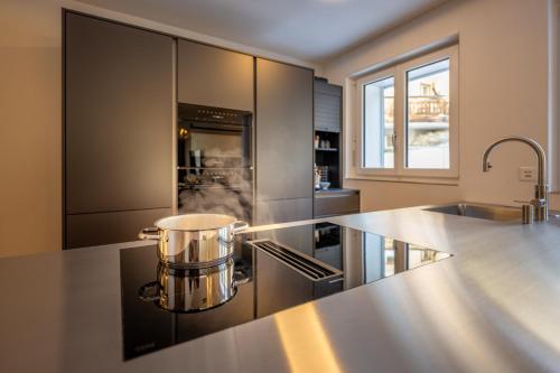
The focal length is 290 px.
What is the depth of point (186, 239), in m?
0.65
